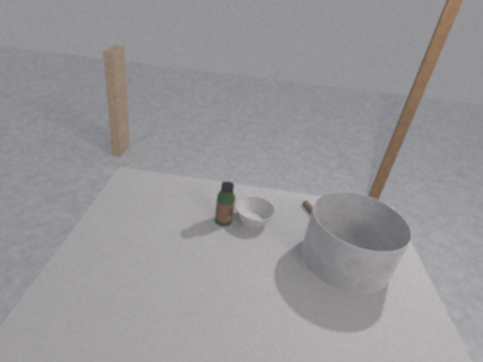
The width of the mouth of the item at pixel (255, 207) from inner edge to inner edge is 3.7 in.
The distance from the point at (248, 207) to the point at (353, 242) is 10.5 in.
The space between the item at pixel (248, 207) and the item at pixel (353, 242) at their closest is 3.3 in.
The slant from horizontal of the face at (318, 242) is 90 degrees.
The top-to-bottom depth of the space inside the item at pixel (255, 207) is 1.4 in.
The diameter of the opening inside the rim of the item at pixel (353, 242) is 7.7 in.
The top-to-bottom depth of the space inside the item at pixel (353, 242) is 4.6 in.
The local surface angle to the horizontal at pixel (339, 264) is 89 degrees.
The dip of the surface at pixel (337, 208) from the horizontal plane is 90 degrees.
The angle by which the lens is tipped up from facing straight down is 58 degrees.
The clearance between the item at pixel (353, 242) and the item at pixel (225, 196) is 6.9 in.
